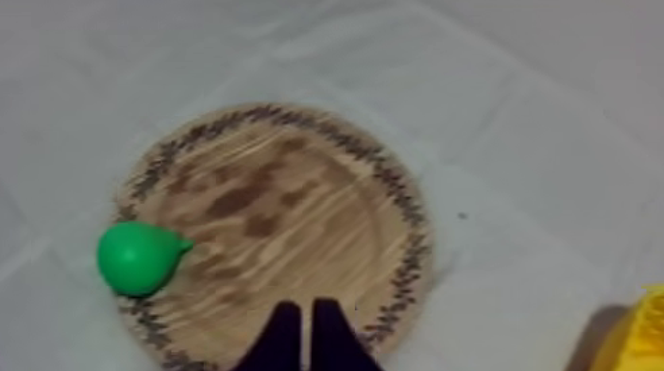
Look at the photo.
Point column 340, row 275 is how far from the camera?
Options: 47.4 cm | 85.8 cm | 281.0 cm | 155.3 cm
47.4 cm
